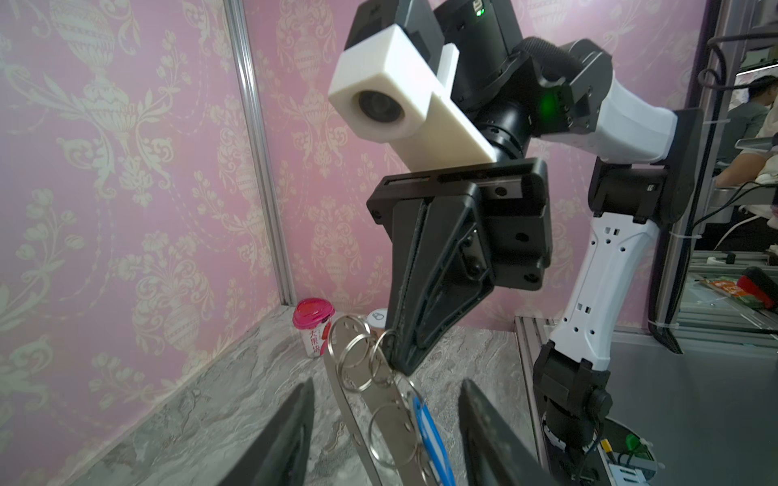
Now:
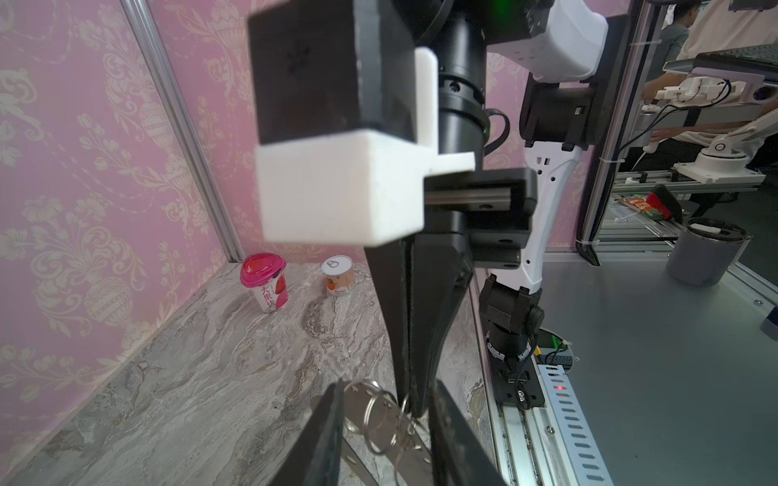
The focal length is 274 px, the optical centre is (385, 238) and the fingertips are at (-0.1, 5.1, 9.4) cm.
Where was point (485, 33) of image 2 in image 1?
[532, 120]
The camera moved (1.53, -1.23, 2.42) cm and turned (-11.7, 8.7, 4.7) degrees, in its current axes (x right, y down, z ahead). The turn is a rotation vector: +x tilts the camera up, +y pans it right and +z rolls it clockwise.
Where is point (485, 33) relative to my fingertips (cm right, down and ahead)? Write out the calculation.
Match in image 1: (532, 120)
Lens distortion: small, but non-square pixels can throw off triangulation
Depth by eye ≈ 17.2 cm
Right of the camera ≈ 6.3 cm
Down from the camera ≈ -12.1 cm
Offset = (right, down, depth) − fingertips = (6.3, -12.1, 17.2) − (-0.1, 5.1, 9.4) = (6.4, -17.2, 7.8) cm
Would the fingertips close on that exact spot? no
